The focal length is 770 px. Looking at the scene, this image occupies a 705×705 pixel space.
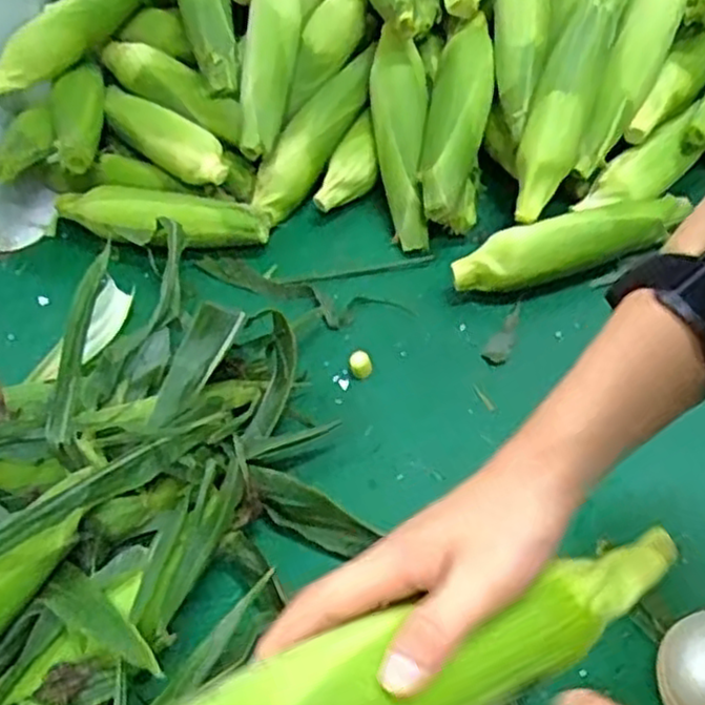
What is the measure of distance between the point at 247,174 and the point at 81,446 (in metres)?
0.367

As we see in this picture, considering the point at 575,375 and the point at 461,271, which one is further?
the point at 461,271

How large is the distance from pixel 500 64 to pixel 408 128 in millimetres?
114

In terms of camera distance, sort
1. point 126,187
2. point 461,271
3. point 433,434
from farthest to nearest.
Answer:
1. point 126,187
2. point 461,271
3. point 433,434

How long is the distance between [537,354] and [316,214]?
0.279 metres

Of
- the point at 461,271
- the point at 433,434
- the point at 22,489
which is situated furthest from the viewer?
the point at 461,271

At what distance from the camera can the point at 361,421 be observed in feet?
2.092

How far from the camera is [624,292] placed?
0.367 m

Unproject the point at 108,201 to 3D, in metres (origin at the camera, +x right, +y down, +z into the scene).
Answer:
(-0.247, -0.153, 0.789)

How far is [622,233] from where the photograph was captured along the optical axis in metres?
0.715

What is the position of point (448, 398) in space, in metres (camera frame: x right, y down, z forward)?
(0.082, 0.040, 0.657)

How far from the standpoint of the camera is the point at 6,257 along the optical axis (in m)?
0.811

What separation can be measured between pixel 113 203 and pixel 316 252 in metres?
0.212

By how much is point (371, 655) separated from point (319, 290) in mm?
484

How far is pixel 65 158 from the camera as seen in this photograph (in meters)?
0.767

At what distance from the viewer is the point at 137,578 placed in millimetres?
506

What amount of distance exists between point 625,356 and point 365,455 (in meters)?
0.313

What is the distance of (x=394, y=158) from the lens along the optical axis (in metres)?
0.756

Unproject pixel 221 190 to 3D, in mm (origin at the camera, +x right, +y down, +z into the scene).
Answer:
(-136, -167, 804)

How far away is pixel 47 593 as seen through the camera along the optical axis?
0.503m

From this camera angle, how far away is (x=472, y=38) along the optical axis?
0.792m

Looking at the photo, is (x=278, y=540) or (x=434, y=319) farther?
(x=434, y=319)
